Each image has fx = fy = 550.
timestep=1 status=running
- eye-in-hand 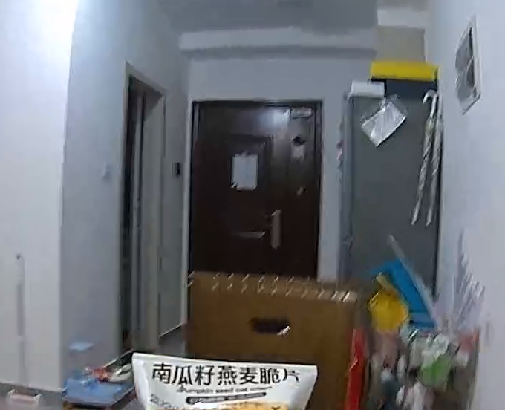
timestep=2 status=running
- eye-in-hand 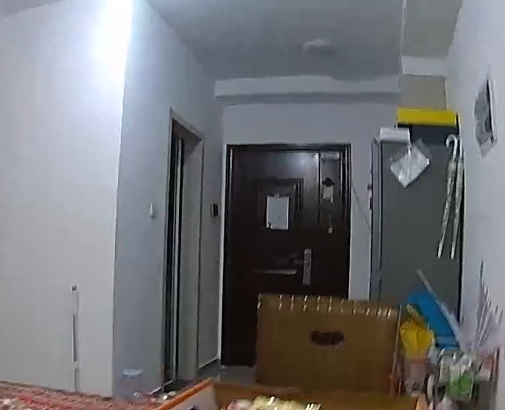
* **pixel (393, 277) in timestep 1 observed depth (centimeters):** 271
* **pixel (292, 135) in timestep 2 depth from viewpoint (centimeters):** 517
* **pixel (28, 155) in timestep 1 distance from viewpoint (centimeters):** 283
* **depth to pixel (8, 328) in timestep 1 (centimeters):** 281
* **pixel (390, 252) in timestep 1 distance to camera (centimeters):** 295
